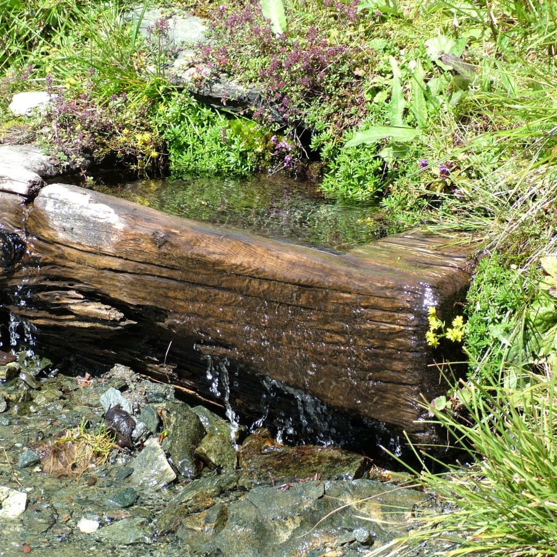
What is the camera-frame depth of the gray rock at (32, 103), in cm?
589.5
